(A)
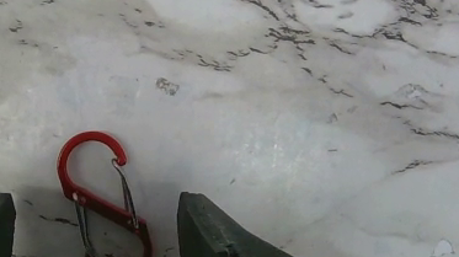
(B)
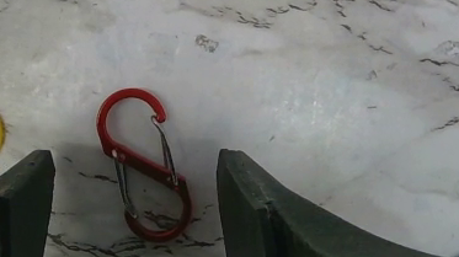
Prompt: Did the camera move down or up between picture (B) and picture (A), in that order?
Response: Up.

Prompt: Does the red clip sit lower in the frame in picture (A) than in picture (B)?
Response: Yes.

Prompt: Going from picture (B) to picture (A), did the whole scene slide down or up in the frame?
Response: Down.

